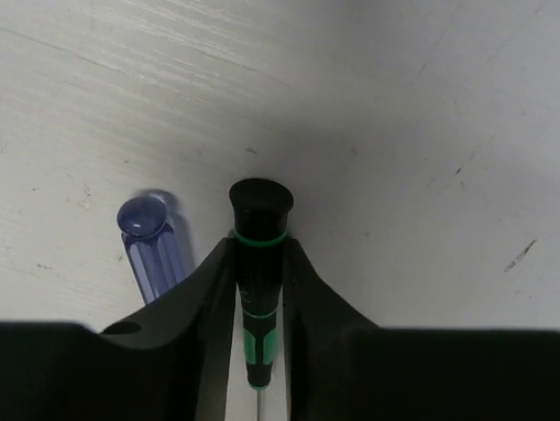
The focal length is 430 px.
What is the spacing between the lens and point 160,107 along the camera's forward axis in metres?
0.123

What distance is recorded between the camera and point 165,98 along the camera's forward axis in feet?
0.399

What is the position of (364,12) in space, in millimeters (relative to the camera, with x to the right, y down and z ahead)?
(21, -49, 105)

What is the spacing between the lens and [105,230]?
0.152 m

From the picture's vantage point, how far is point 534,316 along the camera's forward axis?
0.528 feet

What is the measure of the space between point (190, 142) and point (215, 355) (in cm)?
6.5

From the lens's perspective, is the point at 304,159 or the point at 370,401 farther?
the point at 304,159

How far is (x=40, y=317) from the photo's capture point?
0.601 ft

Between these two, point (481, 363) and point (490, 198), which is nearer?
point (481, 363)

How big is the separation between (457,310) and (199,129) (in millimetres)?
114

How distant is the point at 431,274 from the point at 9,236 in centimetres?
15.4

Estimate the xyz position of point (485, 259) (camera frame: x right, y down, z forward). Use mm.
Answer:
(70, 17, 147)

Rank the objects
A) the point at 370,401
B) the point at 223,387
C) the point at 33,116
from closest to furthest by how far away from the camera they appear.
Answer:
1. the point at 370,401
2. the point at 223,387
3. the point at 33,116

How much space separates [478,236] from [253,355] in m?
0.093

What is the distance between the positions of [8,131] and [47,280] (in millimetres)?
65

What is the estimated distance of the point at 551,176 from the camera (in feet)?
0.417

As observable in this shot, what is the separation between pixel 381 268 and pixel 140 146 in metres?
0.091

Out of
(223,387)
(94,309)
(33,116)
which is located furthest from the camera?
(94,309)

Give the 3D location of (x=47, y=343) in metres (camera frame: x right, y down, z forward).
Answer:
(-0.018, 0.010, 0.033)

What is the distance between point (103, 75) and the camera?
119mm

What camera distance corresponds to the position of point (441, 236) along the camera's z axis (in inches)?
5.61

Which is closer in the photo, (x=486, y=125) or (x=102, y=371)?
(x=102, y=371)

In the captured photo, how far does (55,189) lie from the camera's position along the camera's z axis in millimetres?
143
